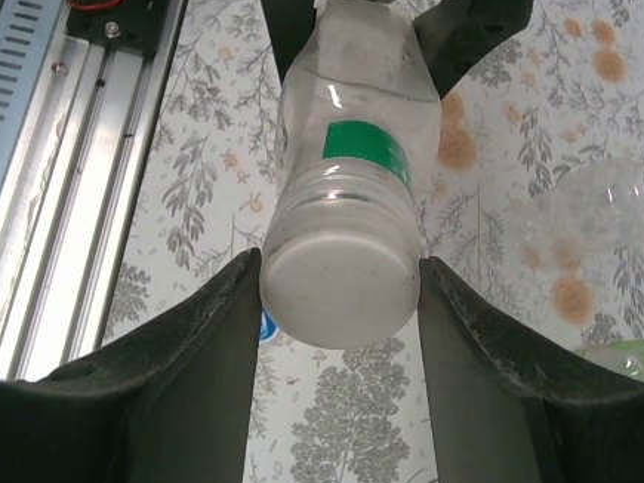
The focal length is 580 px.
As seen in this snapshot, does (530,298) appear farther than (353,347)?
Yes

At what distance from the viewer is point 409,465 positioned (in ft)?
1.474

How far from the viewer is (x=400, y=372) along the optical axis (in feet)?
1.520

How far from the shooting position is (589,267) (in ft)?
1.730

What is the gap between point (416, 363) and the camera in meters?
0.468

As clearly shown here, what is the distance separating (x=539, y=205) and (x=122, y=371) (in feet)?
1.644

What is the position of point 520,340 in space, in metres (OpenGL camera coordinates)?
(0.031, -0.015, -0.091)

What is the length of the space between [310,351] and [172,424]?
14.96 inches

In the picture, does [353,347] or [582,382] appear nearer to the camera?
[582,382]

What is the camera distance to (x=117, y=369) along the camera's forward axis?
7.8 centimetres

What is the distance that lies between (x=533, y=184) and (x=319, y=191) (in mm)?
437

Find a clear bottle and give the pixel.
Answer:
(366, 85)

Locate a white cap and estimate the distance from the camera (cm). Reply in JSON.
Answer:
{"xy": [341, 279], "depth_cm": 13.7}

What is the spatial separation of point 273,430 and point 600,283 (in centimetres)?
31.9

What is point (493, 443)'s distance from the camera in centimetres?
7.6

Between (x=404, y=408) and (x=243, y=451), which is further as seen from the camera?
(x=404, y=408)

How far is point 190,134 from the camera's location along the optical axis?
1.529ft

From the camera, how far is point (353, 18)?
214 millimetres

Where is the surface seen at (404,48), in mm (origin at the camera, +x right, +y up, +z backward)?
(31, 73, -214)
